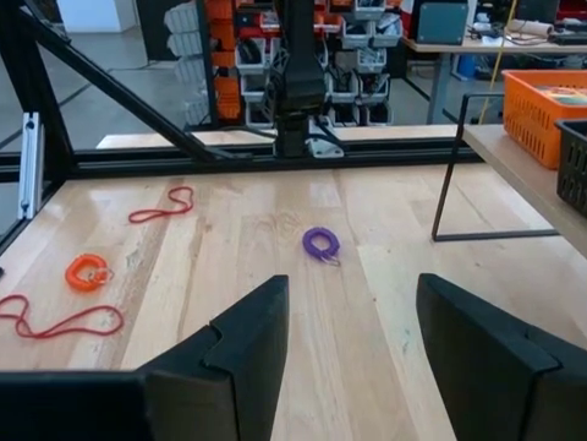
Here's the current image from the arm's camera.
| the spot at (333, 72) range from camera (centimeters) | 220 |
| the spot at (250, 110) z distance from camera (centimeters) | 222 |
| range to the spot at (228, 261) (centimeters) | 46 |
